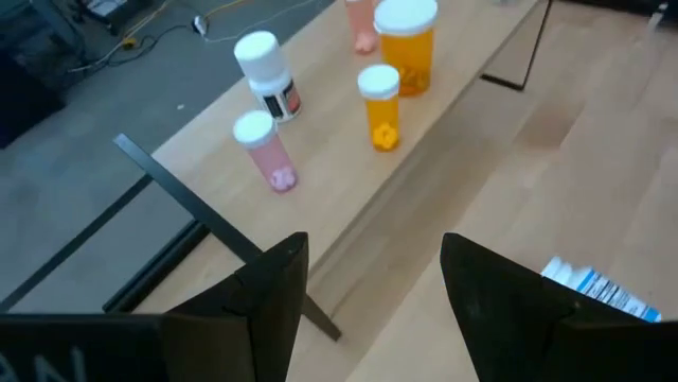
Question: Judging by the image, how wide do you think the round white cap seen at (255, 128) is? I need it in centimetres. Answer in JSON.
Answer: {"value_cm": 3}

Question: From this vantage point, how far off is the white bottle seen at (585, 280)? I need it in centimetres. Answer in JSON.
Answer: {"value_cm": 29}

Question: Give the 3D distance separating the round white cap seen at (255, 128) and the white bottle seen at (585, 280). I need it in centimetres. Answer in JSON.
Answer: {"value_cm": 29}

